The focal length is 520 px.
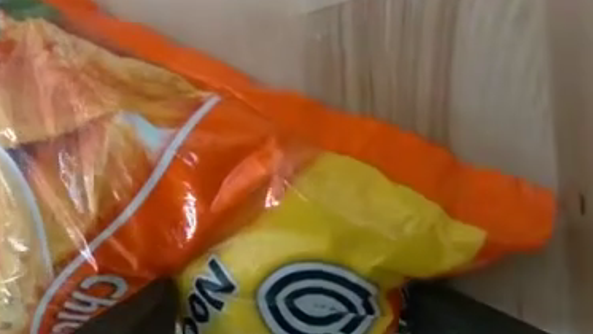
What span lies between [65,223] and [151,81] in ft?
0.106

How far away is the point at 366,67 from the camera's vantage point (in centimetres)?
10.3

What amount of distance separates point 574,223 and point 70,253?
3.75 inches

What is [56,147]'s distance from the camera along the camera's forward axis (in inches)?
3.80

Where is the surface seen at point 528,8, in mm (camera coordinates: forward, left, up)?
(93, -39, 26)

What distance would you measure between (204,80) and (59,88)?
28mm

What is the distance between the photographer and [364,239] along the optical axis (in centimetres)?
8.7

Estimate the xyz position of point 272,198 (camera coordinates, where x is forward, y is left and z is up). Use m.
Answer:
(0.090, 0.004, -0.005)

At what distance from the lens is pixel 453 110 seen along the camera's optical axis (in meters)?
0.100

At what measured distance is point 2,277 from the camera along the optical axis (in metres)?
0.103

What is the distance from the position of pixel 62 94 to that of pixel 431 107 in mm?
70

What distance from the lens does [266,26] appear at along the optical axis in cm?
10.8

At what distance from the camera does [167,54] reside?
100mm

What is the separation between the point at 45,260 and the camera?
0.099 m

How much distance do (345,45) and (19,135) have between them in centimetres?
6.6

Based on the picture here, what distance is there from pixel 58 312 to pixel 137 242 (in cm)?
2.5

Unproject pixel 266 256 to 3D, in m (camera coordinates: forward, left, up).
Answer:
(0.089, 0.005, -0.016)

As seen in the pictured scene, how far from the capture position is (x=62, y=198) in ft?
0.318
